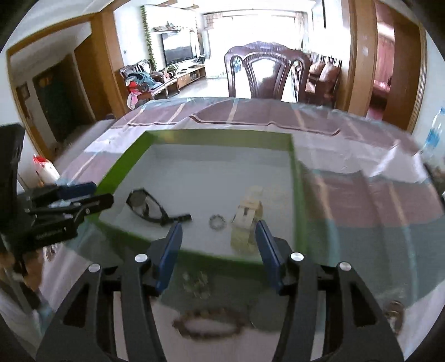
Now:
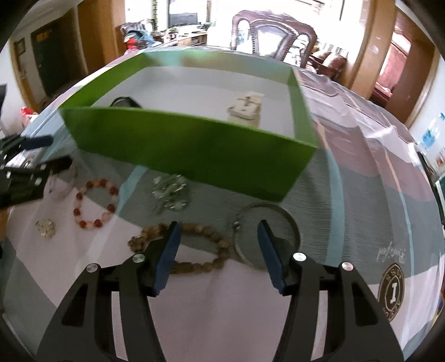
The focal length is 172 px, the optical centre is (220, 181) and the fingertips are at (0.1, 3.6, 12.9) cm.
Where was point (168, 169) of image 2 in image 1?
[193, 268]
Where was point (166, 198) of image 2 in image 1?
[195, 291]
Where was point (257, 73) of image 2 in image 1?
[258, 144]
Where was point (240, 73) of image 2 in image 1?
[242, 147]
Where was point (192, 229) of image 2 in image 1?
[217, 311]
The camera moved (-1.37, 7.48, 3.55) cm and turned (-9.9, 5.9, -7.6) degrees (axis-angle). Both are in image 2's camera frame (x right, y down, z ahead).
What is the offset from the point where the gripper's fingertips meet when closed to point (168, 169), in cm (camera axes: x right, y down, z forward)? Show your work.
Same point in image 1: (193, 268)
Lens distortion: too large to triangulate
Depth by eye ≈ 15.7 cm
Right of the camera = (x − centre x) × depth ÷ focal length = (168 − 220) × 15.7 ÷ 172 = -4.7 cm
Down from the camera = (y − centre y) × depth ÷ focal length = (169 − 181) × 15.7 ÷ 172 = -1.1 cm
From the fingertips = (right, down, depth) − fingertips = (-4.7, -1.1, 15.7) − (0.1, 3.6, 12.9) = (-4.8, -4.7, 2.8) cm
Between the fingers? no
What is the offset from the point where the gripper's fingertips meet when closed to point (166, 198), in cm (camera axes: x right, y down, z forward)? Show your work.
Same point in image 1: (195, 291)
Lens distortion: too large to triangulate
Depth by eye ≈ 14.5 cm
Right of the camera ≈ -4.7 cm
Down from the camera ≈ 1.5 cm
From the fingertips = (right, down, depth) − fingertips = (-4.7, 1.5, 14.5) − (0.1, 3.6, 12.9) = (-4.8, -2.1, 1.6) cm
Between the fingers? no
